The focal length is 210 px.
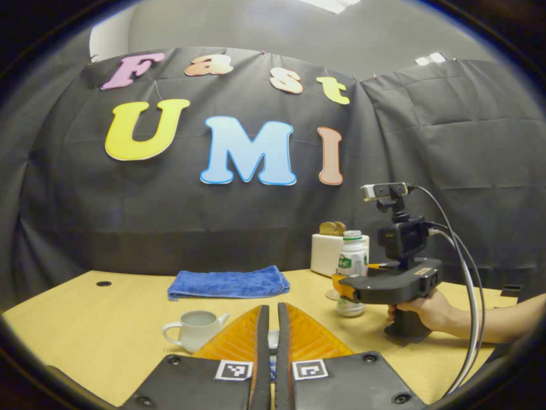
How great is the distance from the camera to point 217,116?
2.490 feet

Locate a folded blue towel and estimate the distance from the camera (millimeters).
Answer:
[227,282], 569 millimeters

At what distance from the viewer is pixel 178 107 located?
0.708m

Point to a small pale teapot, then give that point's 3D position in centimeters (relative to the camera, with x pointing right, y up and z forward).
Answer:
(196, 327), at (-11.5, -20.7, 23.3)

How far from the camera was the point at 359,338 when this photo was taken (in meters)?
0.269

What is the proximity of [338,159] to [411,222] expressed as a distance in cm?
75.6

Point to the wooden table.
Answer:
[87, 327]

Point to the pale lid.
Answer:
(273, 342)

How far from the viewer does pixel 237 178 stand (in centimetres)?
75.8

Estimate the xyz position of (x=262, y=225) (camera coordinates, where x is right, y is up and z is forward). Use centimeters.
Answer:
(-4.1, -9.0, 77.3)

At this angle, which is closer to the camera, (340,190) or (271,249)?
(271,249)

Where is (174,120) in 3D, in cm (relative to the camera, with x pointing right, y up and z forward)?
(-40.2, 40.7, 69.7)

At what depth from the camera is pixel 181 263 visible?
66.6 cm

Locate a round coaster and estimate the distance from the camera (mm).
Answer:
(330, 294), 508 mm

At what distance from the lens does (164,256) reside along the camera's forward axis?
647mm

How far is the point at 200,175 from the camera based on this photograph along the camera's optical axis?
0.712 metres

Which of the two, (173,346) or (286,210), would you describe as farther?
(286,210)

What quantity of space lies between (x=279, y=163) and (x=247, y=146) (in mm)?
155

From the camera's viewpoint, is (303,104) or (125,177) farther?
(303,104)

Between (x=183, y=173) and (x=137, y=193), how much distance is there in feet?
0.651

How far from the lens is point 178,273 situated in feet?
2.175

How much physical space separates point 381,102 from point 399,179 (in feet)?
1.999
